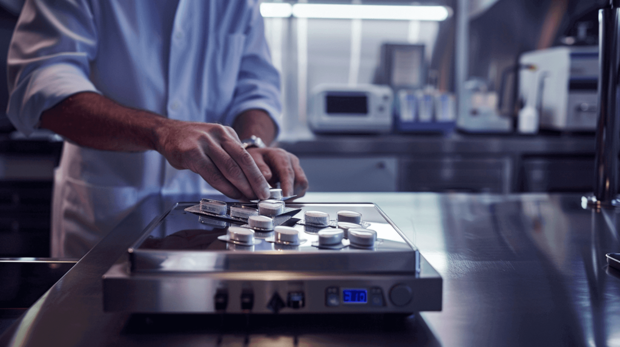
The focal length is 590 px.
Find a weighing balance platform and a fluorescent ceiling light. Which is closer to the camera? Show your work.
Weighing balance platform: pixel (269, 269), depth ≈ 79.8 cm
Fluorescent ceiling light: pixel (369, 11), depth ≈ 284.1 cm
Compare the depths: 79.8 < 284.1
Closer to the camera: weighing balance platform
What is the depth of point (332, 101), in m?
2.513
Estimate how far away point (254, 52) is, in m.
1.580
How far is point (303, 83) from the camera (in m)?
2.969
